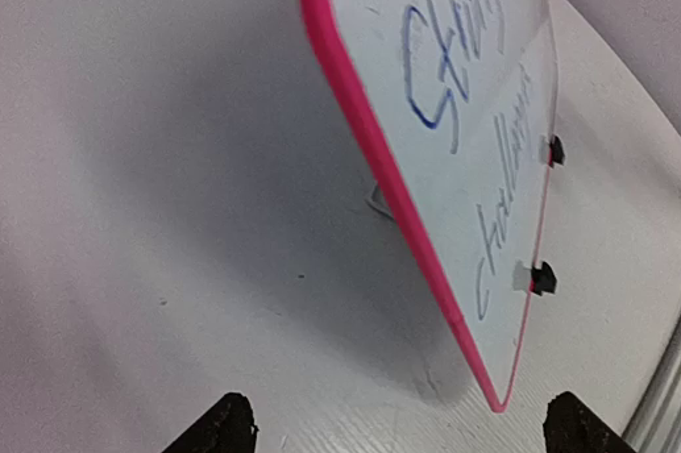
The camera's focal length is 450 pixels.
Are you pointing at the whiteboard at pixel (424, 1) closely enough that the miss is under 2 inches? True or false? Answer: false
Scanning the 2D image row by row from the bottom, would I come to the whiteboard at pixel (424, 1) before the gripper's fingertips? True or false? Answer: False.
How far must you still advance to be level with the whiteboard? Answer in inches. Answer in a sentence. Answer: The whiteboard lies ahead of the gripper tips, along the gripper axis, by 3.3 inches.
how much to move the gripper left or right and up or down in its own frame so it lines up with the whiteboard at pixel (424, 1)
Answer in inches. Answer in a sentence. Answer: The alignment correction needed for the whiteboard at pixel (424, 1) in the gripper frame is 0.2 inches to the right and 3.3 inches up.
